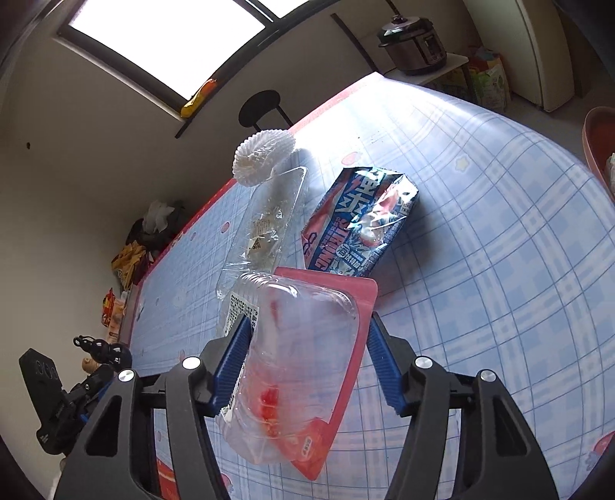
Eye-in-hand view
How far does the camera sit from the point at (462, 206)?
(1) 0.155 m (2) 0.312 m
1
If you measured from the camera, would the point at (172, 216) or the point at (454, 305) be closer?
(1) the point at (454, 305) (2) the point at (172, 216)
1
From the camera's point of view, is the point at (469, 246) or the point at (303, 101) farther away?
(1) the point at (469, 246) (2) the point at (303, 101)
2
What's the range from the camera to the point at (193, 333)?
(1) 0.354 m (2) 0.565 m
1
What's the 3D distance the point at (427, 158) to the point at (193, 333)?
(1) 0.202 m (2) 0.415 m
2
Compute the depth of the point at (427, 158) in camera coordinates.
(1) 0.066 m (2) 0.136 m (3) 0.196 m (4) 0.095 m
3
